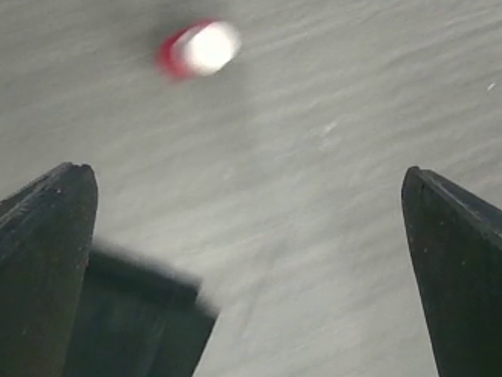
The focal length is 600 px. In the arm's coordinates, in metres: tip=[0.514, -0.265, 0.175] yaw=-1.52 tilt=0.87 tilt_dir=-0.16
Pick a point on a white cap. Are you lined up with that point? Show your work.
White cap: pixel (211, 46)
Going straight down, the gripper lands at: (177, 132)
Gap right in the picture: about 0.002 m
Gap up in the picture: about 0.037 m
Picture right, in the arm's axes = (cos(yaw), sin(yaw)) = (cos(-1.52), sin(-1.52)) = (0.051, -0.999)
Picture up, in the arm's axes = (-sin(yaw), cos(yaw)) = (0.999, 0.051)
Move = gap right * picture right + gap up * picture up = 0.002 * (0.051, -0.999) + 0.037 * (0.999, 0.051) = (0.037, 0.000) m
Target = tip + move = (0.514, -0.265) + (0.037, 0.000) = (0.551, -0.265) m
Length of the move = sqrt(0.037^2 + 0.000^2) = 0.037 m
Lined up (within 0.02 m)? 0.037 >= 0.02, so no
